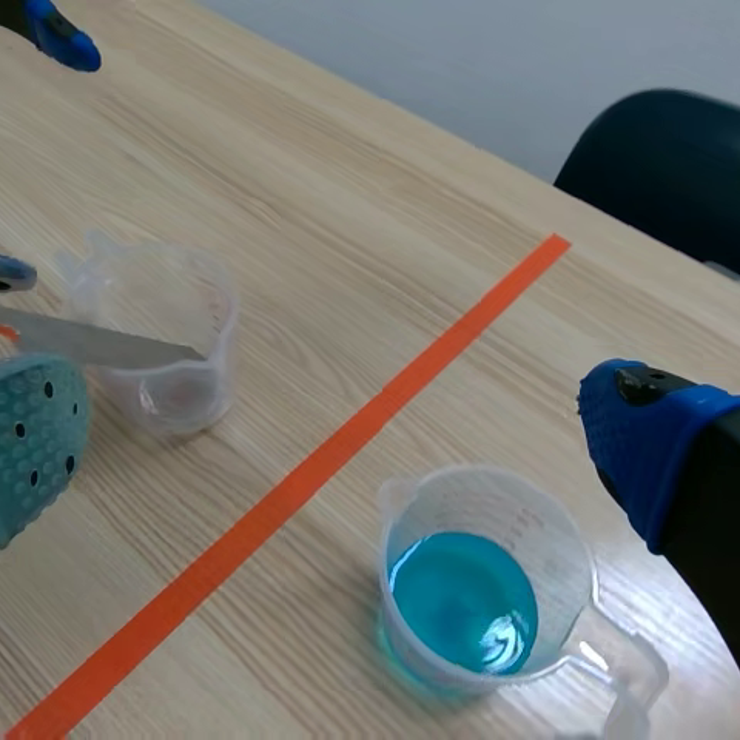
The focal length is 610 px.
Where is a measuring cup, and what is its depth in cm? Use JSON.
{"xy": [477, 500], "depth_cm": 29.7}
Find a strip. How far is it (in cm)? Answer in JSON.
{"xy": [127, 648], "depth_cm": 29.8}
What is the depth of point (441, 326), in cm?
45.5
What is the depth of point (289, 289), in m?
0.461
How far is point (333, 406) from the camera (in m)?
0.401
